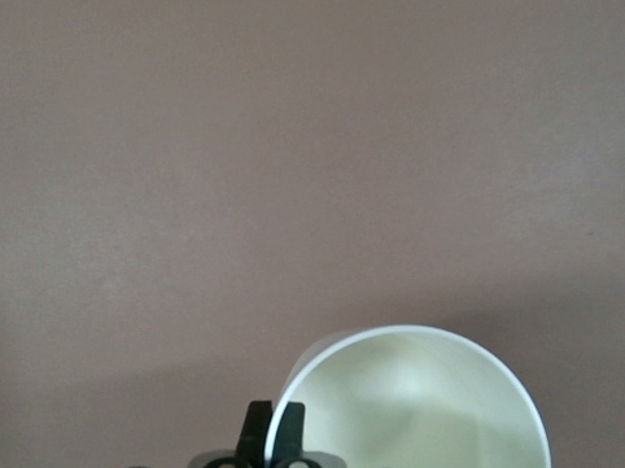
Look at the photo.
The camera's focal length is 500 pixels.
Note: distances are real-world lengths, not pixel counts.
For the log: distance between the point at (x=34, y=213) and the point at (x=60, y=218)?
0.7 inches

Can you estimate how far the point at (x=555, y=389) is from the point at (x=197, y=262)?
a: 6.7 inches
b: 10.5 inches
b

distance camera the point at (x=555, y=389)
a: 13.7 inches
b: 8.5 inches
a

